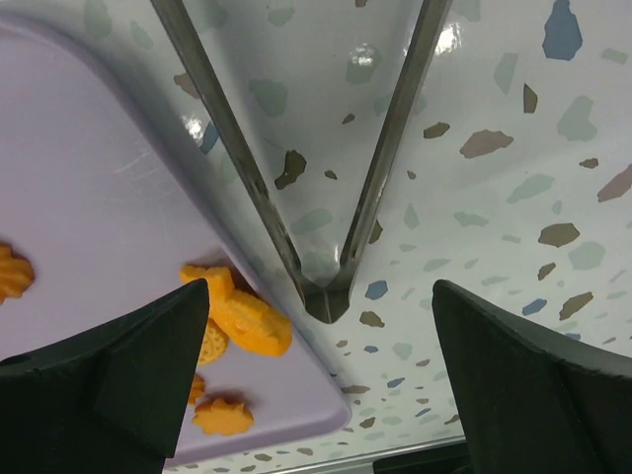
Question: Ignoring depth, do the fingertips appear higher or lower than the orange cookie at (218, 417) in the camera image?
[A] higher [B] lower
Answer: A

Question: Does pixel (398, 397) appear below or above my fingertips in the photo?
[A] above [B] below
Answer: B

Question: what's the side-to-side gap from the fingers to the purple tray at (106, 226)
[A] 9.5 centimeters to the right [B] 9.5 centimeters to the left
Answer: B

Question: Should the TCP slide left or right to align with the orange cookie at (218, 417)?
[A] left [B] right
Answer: A

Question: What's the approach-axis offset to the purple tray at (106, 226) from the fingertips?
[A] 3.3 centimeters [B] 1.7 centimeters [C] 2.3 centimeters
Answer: A

